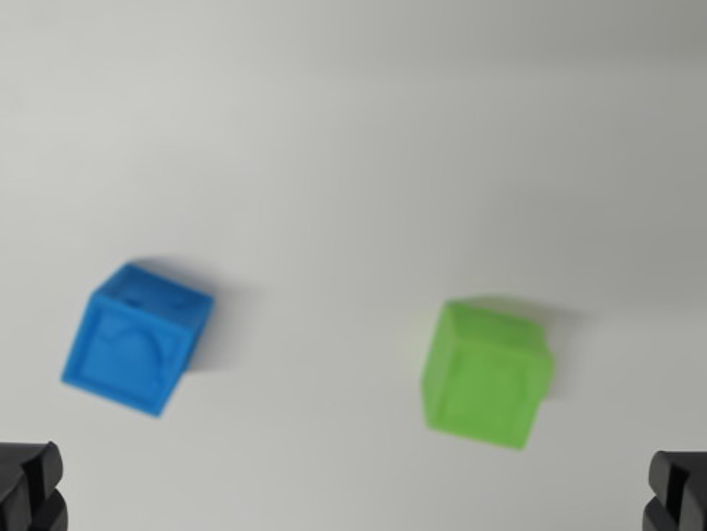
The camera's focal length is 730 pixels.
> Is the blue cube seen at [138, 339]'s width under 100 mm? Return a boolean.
True
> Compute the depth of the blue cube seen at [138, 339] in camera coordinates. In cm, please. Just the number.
37.9
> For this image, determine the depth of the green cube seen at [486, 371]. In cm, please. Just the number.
38.5
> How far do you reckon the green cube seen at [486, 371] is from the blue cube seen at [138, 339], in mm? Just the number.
180
